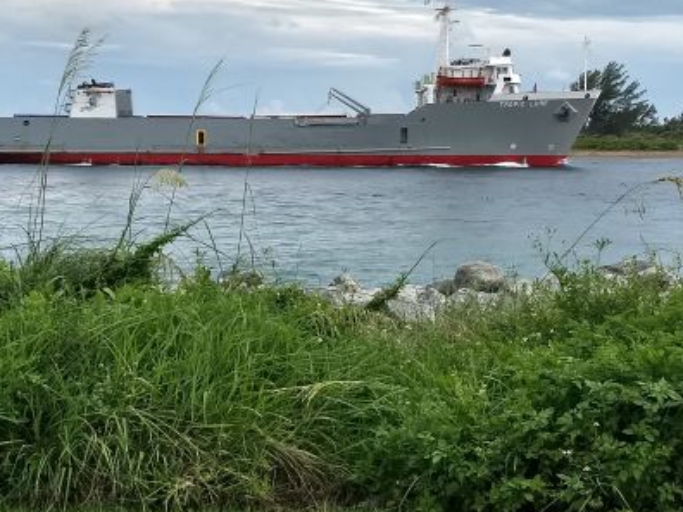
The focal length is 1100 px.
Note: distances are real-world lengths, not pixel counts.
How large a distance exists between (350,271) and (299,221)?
823cm

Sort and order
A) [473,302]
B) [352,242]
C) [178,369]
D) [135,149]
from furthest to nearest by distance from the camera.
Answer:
[135,149]
[352,242]
[473,302]
[178,369]

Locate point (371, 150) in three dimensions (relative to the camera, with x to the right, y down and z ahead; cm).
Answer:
(156, -543, 5626)

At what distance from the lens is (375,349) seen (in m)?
5.72

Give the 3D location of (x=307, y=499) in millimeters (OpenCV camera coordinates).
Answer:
(-141, 1018, 4684)

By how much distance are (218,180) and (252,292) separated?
43.3m

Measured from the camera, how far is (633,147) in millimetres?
74264

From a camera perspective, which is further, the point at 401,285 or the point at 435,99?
the point at 435,99

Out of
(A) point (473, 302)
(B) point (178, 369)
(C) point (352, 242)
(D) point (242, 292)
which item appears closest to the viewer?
(B) point (178, 369)

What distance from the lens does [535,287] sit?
6992mm

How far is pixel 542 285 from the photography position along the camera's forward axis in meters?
7.22

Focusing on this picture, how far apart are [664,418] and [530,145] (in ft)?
180

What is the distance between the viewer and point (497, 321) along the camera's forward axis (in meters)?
6.57

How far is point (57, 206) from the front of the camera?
44.4ft

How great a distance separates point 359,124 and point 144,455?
51.4 meters

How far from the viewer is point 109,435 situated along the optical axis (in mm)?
4542

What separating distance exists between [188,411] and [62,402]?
0.52 meters

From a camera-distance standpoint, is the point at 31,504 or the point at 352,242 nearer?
the point at 31,504

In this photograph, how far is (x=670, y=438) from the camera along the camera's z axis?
390 centimetres

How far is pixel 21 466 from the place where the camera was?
4566 millimetres

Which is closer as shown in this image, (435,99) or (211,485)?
(211,485)

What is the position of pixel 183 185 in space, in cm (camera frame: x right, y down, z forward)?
(-96, -43, 666)

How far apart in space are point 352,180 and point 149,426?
44.7 metres
